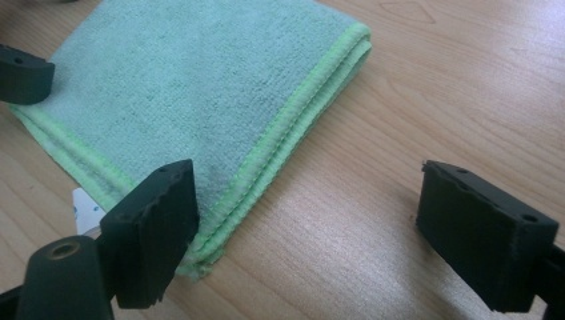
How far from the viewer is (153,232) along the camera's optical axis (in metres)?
0.065

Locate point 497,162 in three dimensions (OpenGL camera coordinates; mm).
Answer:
(82, -1, -110)

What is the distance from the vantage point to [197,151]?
96 mm

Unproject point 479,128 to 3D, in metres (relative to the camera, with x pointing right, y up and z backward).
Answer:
(0.080, 0.013, -0.117)

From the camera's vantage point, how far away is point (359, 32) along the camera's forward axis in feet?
0.326

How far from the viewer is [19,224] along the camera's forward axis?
0.113 metres

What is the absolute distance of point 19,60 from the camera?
0.118 metres

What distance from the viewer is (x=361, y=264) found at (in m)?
0.096

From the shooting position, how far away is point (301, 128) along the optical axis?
3.85 inches

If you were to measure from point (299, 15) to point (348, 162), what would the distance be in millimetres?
58

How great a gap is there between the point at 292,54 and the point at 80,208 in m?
0.101

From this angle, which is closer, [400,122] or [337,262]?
[337,262]

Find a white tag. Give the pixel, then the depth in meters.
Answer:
[85,206], 0.113 meters

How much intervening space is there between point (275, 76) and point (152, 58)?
0.054 m

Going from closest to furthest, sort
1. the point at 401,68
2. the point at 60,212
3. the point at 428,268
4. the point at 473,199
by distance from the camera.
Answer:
1. the point at 473,199
2. the point at 428,268
3. the point at 60,212
4. the point at 401,68

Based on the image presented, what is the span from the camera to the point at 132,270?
0.199 ft

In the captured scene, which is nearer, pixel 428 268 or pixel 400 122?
pixel 428 268

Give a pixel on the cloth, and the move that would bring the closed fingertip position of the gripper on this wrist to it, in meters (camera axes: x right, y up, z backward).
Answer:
(201, 87), offset (-0.038, 0.032, 0.009)
